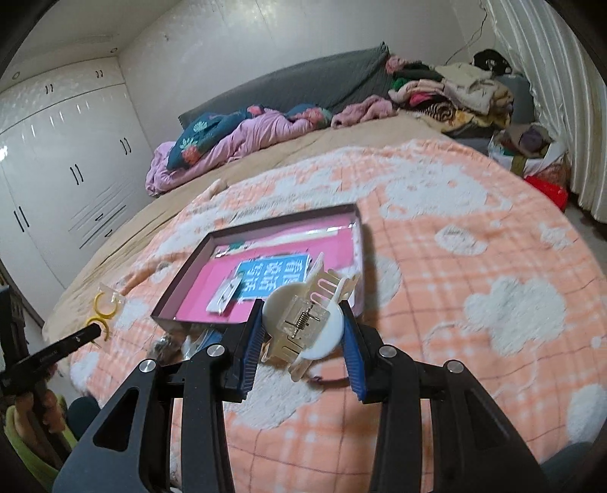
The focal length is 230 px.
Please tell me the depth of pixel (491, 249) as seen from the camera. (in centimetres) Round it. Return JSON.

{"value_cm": 24}

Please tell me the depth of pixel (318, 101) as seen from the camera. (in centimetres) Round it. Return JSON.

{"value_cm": 171}

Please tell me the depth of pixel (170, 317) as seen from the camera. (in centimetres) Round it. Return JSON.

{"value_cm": 32}

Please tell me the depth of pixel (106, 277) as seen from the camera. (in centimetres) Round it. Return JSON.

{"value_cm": 63}

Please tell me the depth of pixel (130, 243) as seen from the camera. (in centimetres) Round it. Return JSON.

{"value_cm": 82}

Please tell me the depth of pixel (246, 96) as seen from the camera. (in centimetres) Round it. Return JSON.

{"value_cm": 180}

